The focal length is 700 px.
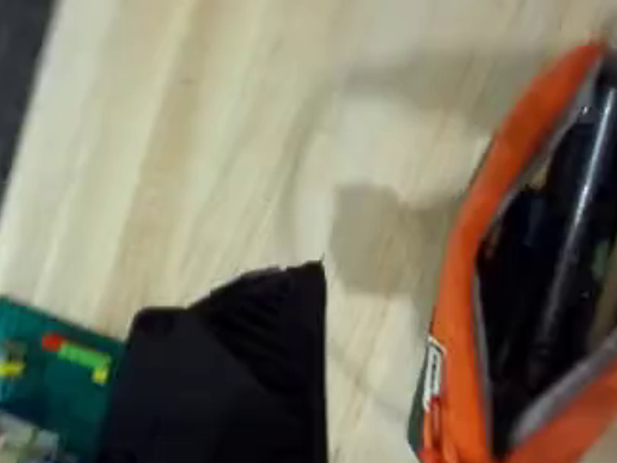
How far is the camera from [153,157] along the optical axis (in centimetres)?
42.2

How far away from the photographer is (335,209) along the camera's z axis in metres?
0.391

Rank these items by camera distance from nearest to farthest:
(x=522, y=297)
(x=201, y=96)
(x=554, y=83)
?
1. (x=554, y=83)
2. (x=522, y=297)
3. (x=201, y=96)

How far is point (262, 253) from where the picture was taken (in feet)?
1.331

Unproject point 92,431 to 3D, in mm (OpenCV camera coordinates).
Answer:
(-135, 125, 442)

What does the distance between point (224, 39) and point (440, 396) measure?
0.232 m

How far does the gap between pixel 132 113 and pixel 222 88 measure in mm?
61

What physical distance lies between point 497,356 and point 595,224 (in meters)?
0.076

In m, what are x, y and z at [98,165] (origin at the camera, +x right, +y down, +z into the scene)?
(-0.130, -0.041, 0.434)

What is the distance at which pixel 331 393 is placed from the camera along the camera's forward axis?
398 mm

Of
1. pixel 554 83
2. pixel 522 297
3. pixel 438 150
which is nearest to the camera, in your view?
pixel 554 83

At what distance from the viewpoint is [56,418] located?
0.450m

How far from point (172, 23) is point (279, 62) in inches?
2.80

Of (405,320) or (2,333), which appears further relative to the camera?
(2,333)

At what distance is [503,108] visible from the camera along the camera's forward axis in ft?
1.181

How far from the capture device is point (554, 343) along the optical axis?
1.031 ft

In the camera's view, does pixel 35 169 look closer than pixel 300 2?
No

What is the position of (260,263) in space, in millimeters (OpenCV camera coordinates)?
(-28, 18, 405)

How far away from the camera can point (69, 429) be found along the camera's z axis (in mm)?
447

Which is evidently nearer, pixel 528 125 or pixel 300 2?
pixel 528 125

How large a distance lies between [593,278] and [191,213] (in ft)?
0.742

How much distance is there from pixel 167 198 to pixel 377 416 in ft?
0.583

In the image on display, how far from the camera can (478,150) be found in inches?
14.39
